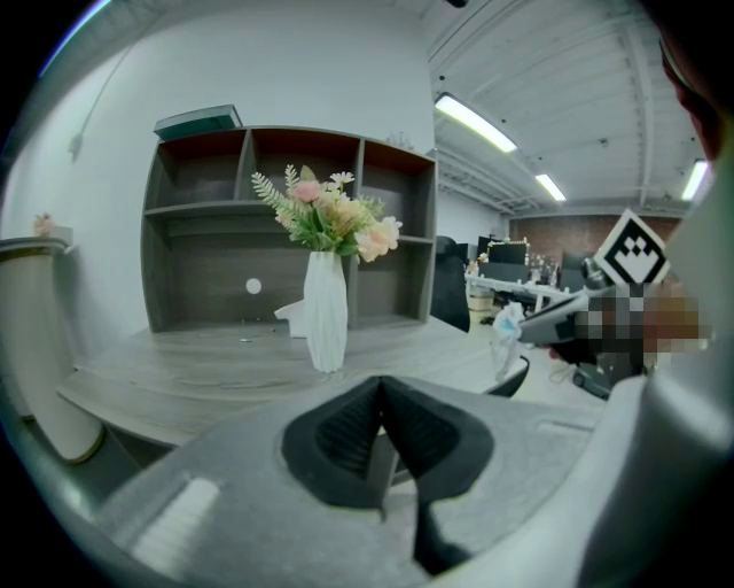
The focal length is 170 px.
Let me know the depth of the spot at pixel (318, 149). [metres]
It's 0.442 metres away.
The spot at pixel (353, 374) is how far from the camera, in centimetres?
Estimated at 29.8 centimetres.
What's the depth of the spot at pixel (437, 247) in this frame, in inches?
The camera is 42.7 inches from the spot at pixel (437, 247).
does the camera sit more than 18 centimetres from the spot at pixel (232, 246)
yes
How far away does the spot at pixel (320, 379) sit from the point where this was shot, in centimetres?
About 27.8 centimetres from the camera.
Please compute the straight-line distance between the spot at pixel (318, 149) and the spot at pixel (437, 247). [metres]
approx 0.891 metres
